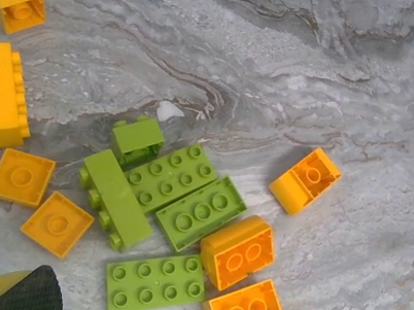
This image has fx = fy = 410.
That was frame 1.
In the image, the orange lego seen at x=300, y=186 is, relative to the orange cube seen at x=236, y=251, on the right.
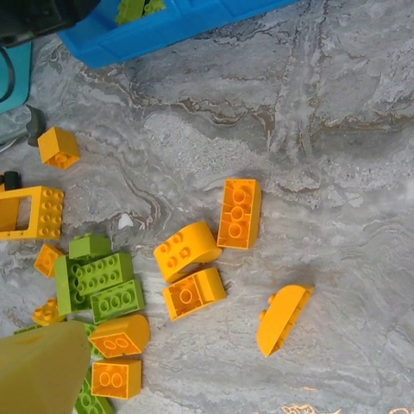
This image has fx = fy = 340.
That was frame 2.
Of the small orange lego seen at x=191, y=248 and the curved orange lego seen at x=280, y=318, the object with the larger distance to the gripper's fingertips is the small orange lego.
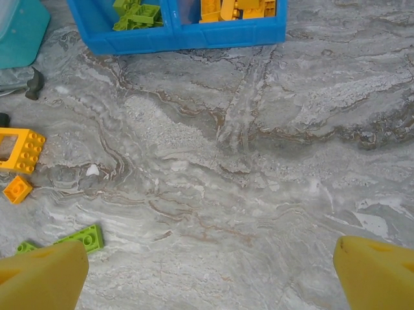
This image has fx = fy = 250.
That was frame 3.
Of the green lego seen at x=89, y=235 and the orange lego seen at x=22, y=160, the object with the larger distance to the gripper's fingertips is the orange lego.
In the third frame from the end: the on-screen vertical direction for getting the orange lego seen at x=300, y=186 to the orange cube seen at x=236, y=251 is down
